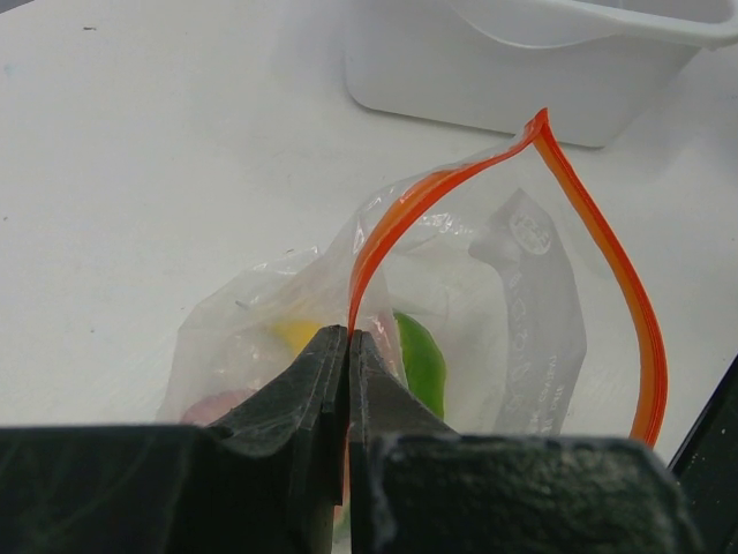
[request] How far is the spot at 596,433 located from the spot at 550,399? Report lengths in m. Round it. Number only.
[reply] 0.04
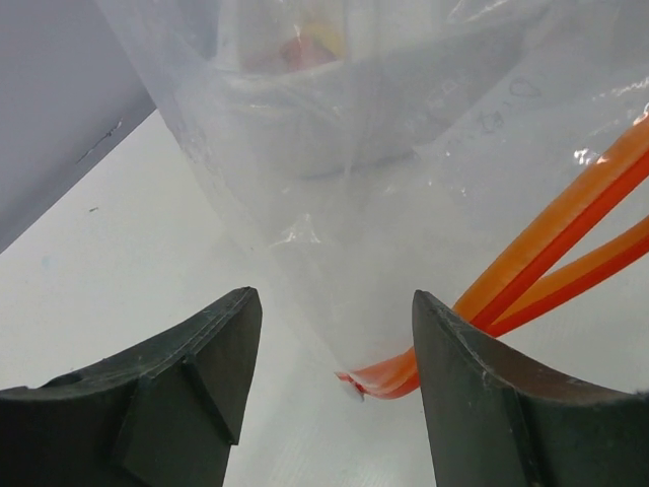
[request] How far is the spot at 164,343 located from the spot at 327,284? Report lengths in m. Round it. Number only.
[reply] 0.33
